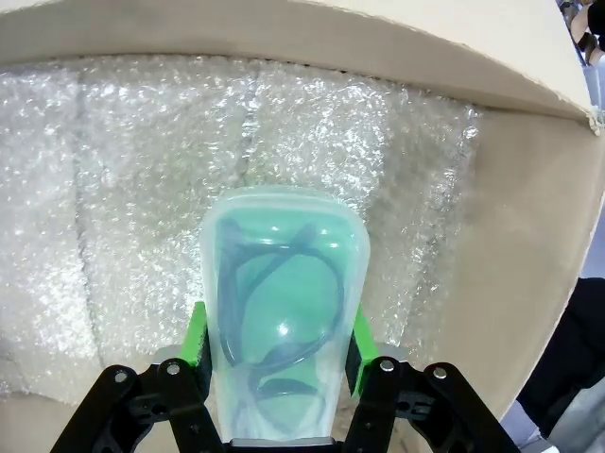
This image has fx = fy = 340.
(1) how far away is the mint green case @ <279, 302> from the camera in this shot
I need it in centimeters.
Solution: The mint green case @ <279, 302> sits about 11.4 cm away.
(2) Compute the depth of point <291, 269> in camera coordinates. I need it in centimeters.
Solution: The depth is 11.1 cm.
(3) Range to point <462, 381>, in centimeters?
Solution: Maybe 9.2 cm.
